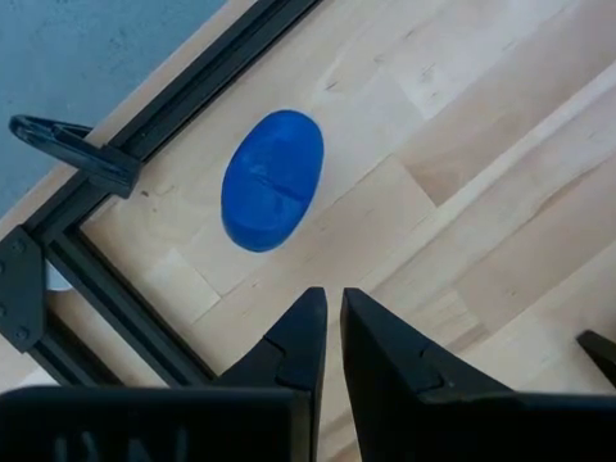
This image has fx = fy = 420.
Which is the far one, the blue bottle at 272,179 or point 302,245? Answer in JSON.
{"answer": "point 302,245"}
Which is the far one, point 308,321 or point 116,80? Answer in JSON.
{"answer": "point 116,80"}
Which is the far one, point 484,300 or point 306,335? Answer in JSON.
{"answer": "point 484,300"}
distance the blue bottle at 272,179 and point 576,31
[inches] Answer in JSON.
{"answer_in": 8.8}
How much distance separates the camera from point 218,63? [inches] Answer in JSON.
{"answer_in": 9.6}
What is the Euclidean distance between point 218,63 and point 116,80? [inches] Answer in JSON.
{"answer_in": 35.8}
Point 576,31 — depth? [inches] Answer in JSON.
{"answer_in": 10.2}
